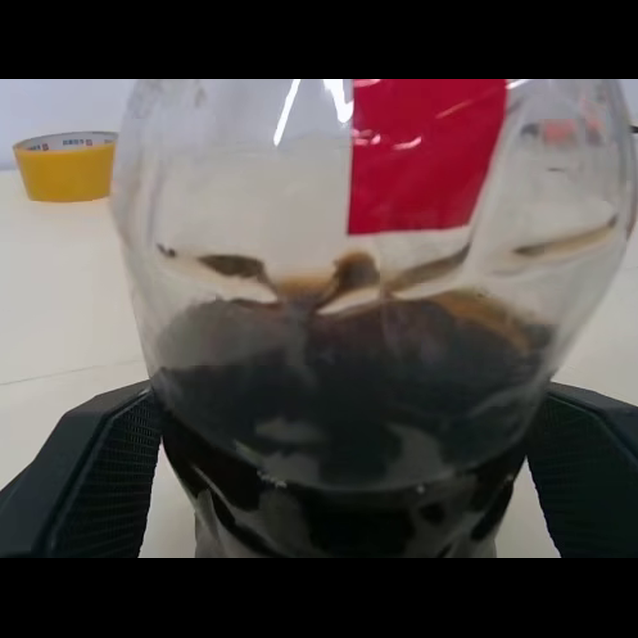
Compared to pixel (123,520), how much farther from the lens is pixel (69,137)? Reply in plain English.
I'd say 38.8 cm.
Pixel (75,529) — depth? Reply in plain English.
About 6.0 cm.
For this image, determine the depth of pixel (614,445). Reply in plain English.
It's roughly 7.1 cm from the lens.
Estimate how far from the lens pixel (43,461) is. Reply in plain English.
It's roughly 6.5 cm from the lens.
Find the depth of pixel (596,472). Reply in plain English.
7.4 cm.
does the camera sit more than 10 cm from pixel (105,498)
Nope.
